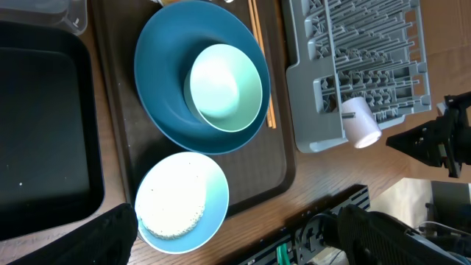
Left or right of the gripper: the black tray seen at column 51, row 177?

left

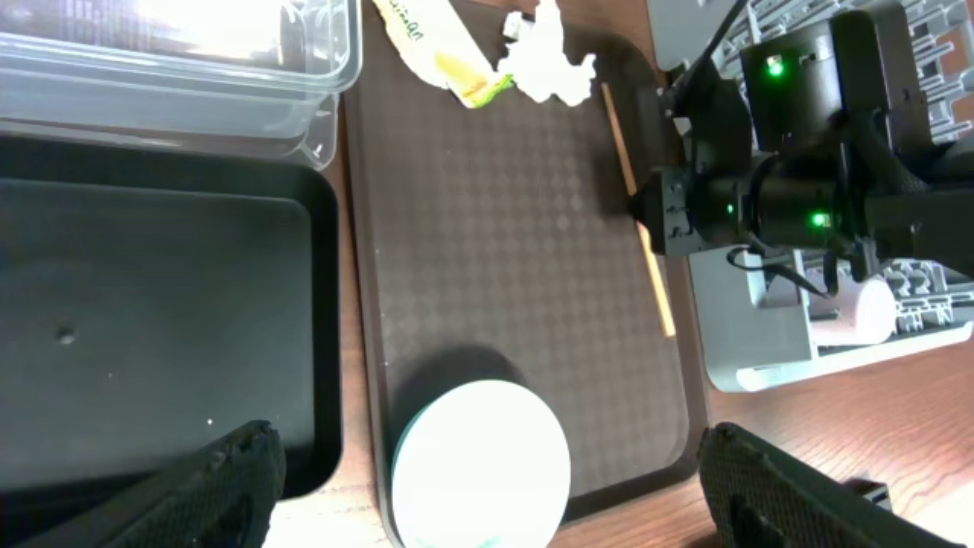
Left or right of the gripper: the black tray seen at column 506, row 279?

right

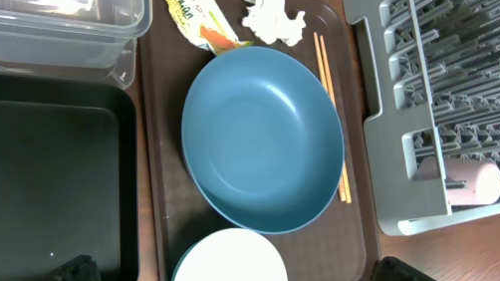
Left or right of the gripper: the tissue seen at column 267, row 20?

right

